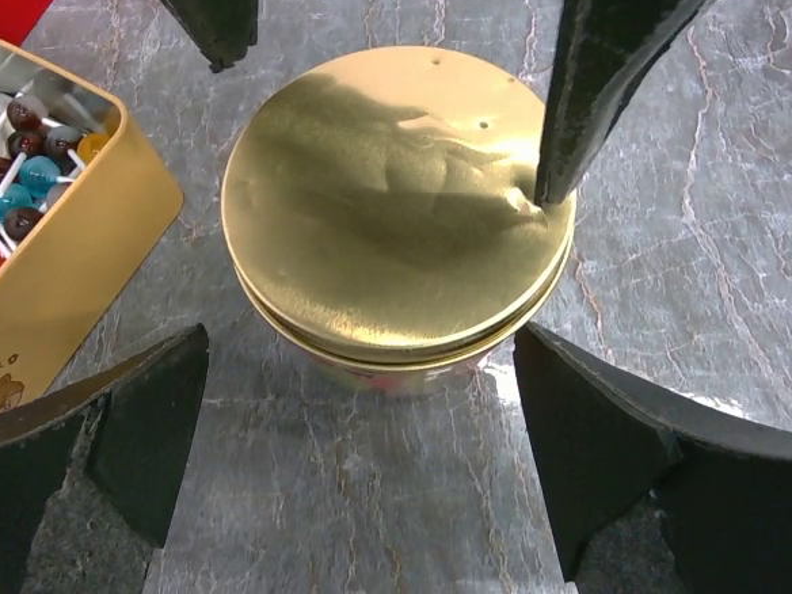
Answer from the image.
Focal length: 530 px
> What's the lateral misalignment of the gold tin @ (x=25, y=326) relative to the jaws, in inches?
My estimate is 4.0 inches to the left.
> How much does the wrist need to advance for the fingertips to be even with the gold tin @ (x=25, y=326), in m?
It's 0.007 metres.
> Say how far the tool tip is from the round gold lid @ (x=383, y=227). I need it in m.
The gap is 0.043 metres.
